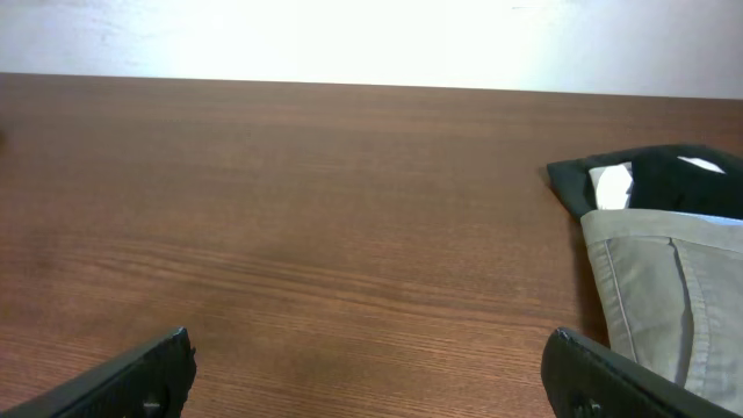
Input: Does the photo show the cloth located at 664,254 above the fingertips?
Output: Yes.
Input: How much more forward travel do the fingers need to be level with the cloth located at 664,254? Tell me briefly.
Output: That'd be 0.16 m.
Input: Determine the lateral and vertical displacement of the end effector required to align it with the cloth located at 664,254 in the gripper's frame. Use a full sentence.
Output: Move the gripper 0.21 m to the right and 0.07 m down.
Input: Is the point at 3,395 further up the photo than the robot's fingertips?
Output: No.
